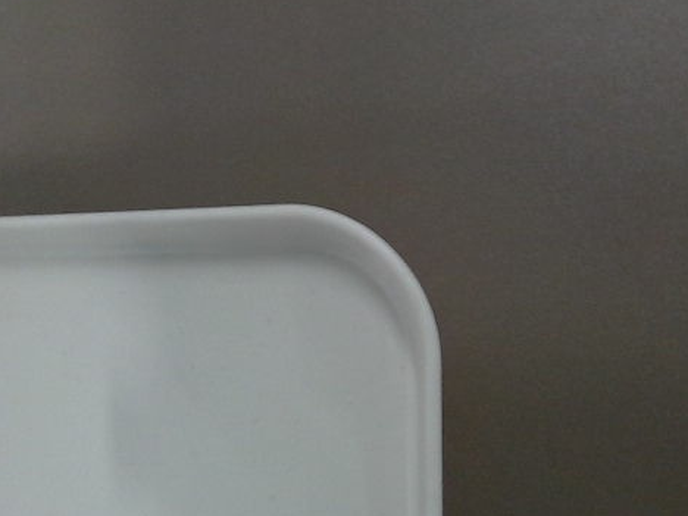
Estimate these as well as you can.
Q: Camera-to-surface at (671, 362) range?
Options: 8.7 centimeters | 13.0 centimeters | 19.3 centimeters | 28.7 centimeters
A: 19.3 centimeters
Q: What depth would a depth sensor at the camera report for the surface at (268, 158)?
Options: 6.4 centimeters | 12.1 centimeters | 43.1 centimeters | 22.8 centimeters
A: 22.8 centimeters
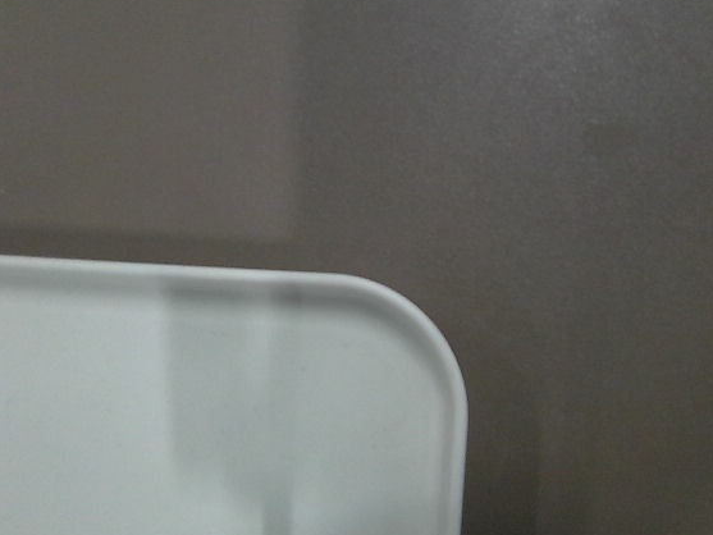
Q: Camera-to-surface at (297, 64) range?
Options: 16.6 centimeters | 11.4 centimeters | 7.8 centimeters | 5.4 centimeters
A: 16.6 centimeters
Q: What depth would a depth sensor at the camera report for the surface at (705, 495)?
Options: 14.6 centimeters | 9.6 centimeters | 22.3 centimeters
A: 14.6 centimeters
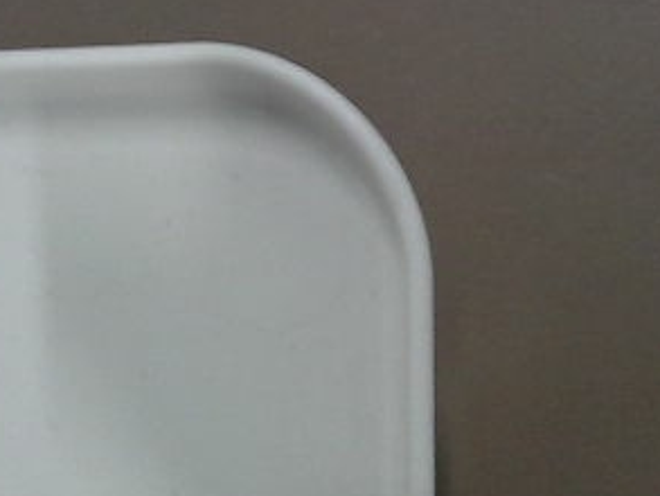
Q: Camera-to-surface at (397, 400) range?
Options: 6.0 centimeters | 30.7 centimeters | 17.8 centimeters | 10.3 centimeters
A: 17.8 centimeters
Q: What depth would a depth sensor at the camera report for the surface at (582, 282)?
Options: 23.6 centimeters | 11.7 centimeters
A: 23.6 centimeters
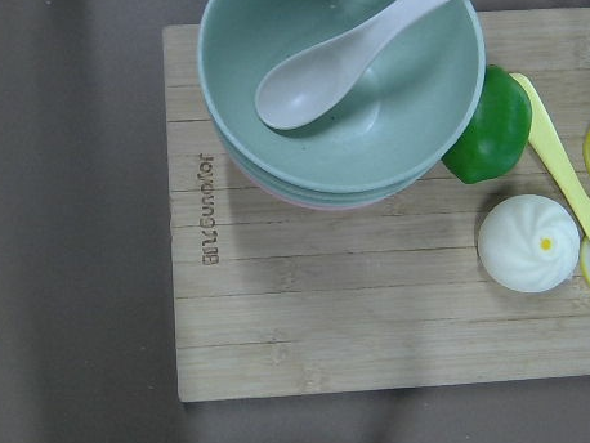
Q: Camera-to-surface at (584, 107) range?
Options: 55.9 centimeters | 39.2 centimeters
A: 39.2 centimeters
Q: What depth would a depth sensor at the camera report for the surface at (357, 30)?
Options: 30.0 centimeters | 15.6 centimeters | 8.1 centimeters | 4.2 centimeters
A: 30.0 centimeters
